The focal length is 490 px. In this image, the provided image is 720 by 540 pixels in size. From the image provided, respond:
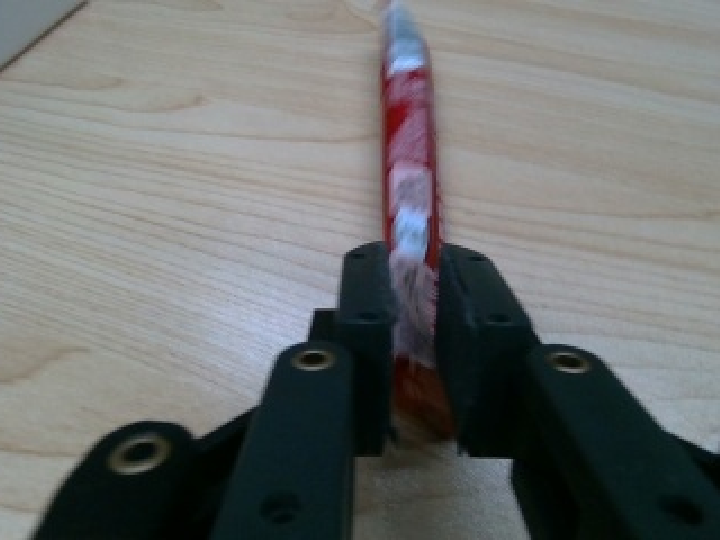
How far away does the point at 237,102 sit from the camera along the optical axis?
0.17m

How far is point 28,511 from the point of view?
102mm

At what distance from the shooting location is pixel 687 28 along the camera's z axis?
0.653ft

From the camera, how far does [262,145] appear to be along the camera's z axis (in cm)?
16.2

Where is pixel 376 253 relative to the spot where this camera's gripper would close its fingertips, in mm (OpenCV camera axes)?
(-8, -10, -14)

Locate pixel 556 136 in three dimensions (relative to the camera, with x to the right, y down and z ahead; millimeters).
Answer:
(67, -45, 163)

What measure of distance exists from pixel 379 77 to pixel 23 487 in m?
0.16

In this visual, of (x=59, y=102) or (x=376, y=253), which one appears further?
(x=59, y=102)

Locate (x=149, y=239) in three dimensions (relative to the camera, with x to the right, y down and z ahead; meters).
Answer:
(-0.060, -0.009, 0.141)

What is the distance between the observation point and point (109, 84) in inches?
7.10

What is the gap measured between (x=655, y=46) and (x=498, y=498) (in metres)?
0.19

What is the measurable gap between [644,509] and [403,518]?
2.50 inches

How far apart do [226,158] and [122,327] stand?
0.205 feet

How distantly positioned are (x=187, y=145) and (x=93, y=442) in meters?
0.10

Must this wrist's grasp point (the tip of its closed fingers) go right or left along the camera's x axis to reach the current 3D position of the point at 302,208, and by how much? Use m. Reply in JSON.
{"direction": "left", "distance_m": 0.029}

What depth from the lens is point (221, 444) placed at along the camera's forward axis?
0.218 feet

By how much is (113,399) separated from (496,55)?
0.17 metres

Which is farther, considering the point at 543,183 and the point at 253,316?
the point at 543,183

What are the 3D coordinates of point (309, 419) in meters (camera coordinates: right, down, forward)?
(-0.006, 0.019, 0.061)

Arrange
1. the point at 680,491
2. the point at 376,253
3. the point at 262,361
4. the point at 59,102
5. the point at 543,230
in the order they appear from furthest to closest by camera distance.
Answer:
1. the point at 59,102
2. the point at 543,230
3. the point at 262,361
4. the point at 376,253
5. the point at 680,491

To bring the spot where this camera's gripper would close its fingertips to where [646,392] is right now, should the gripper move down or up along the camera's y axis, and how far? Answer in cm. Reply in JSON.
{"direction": "down", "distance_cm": 2.3}

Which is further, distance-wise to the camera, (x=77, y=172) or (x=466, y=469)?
(x=77, y=172)

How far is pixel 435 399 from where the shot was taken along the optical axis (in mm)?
93

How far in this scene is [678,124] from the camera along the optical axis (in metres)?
0.17

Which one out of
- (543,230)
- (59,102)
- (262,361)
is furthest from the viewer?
(59,102)

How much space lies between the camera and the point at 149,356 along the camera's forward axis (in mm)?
121

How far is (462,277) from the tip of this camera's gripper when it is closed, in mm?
24
